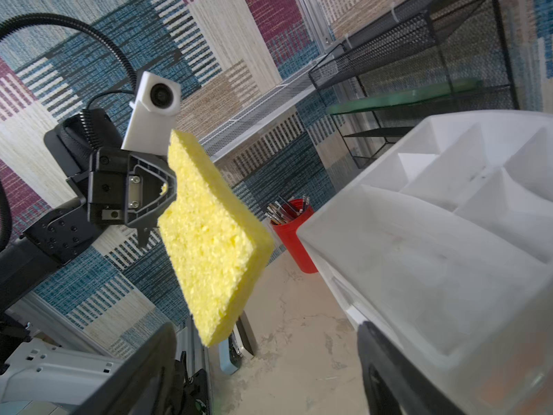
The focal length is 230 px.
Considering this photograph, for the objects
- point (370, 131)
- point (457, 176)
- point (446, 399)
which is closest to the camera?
point (446, 399)

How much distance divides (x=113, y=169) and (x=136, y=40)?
1.650 ft

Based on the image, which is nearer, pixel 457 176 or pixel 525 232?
pixel 525 232

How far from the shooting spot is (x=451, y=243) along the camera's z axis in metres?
0.226

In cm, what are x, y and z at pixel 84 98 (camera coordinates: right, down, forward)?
(-45.0, -23.8, 52.4)

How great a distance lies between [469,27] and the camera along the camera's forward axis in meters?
0.401

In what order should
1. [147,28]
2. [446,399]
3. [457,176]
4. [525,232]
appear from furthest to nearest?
[147,28] → [457,176] → [525,232] → [446,399]

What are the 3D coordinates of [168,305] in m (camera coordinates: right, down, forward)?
(-0.339, 0.285, 0.719)

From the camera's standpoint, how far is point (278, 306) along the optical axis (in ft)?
1.912

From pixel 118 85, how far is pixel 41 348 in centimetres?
51.3

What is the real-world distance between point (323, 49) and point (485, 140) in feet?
1.852

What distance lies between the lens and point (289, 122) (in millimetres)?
721

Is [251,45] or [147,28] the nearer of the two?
[147,28]

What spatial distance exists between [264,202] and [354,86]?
16.04 inches

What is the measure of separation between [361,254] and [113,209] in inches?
10.73

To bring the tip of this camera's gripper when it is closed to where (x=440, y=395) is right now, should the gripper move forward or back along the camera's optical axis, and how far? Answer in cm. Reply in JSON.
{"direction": "back", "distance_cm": 3.2}

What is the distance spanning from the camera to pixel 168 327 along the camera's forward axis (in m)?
0.090

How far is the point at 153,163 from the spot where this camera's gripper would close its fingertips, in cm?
17.5

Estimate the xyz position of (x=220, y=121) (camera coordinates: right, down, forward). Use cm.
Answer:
(-15.9, -22.5, 64.8)

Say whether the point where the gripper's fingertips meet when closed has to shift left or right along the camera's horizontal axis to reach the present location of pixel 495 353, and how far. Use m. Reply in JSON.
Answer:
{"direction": "right", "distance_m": 0.144}

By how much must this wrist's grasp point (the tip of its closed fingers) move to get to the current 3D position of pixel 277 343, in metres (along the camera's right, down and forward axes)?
(0.004, 0.224, 0.411)

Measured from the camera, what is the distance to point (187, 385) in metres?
0.524

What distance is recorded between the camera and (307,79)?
2.133 feet

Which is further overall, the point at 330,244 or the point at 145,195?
the point at 330,244

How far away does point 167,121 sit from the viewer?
9.36 inches

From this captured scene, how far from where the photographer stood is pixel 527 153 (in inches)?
8.48

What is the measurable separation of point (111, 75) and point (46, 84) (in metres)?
0.132
